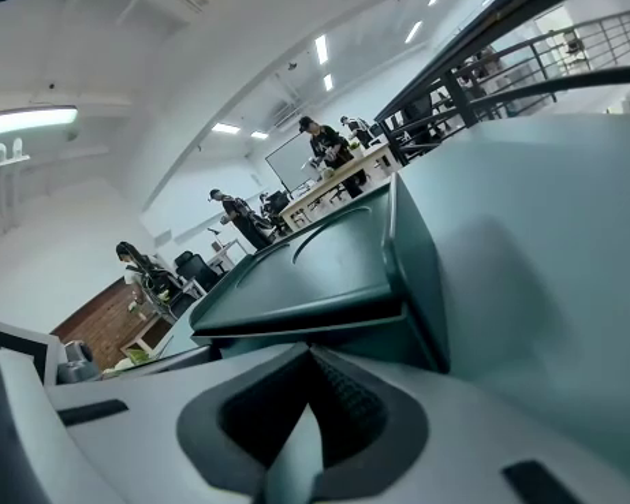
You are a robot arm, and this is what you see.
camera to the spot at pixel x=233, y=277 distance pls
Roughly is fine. roughly 10 inches
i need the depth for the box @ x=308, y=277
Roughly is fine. roughly 5 inches
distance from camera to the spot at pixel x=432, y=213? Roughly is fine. roughly 9 inches
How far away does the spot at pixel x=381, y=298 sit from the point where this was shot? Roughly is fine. roughly 3 inches
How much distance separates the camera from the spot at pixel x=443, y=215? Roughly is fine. roughly 9 inches
